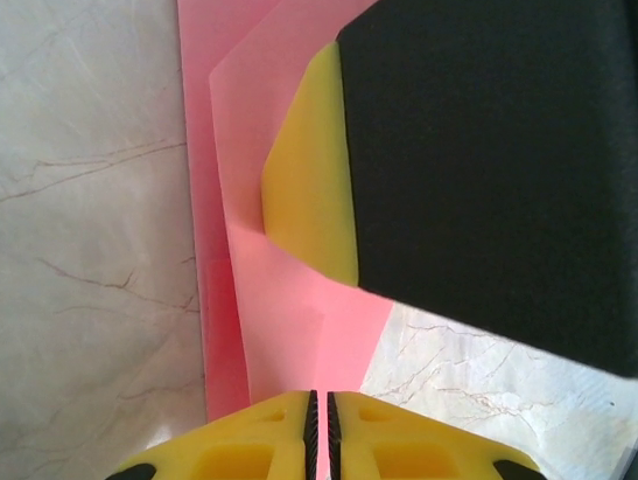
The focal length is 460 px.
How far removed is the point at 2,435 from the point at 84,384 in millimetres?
14

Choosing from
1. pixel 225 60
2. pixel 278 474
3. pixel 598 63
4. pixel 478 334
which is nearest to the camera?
pixel 598 63

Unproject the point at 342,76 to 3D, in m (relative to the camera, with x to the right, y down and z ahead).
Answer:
(0.003, -0.023, 0.065)

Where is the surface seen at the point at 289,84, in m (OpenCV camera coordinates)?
(-0.008, -0.042, 0.123)

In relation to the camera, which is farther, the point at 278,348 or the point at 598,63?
the point at 278,348

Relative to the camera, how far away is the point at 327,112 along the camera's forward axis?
0.067m

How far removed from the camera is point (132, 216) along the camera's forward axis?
93mm

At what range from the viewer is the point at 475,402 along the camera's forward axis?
0.645ft

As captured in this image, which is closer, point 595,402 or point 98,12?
point 98,12

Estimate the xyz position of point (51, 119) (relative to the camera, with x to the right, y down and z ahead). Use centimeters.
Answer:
(-4.9, -2.2, 8.3)

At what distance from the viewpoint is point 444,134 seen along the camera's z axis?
2.09 inches

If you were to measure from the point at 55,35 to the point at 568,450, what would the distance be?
335 mm

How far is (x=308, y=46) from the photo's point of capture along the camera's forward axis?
0.129m

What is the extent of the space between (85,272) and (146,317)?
1.5cm

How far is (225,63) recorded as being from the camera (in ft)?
0.361

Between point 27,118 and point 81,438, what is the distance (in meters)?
0.059

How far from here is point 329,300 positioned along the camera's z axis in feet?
0.425

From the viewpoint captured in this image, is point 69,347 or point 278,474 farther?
point 69,347

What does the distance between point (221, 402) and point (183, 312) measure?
0.078 feet

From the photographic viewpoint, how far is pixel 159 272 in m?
0.097

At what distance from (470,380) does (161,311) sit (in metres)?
0.146

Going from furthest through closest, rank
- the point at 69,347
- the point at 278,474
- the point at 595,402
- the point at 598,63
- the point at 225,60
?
the point at 595,402, the point at 225,60, the point at 69,347, the point at 278,474, the point at 598,63

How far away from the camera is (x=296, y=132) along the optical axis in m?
0.076
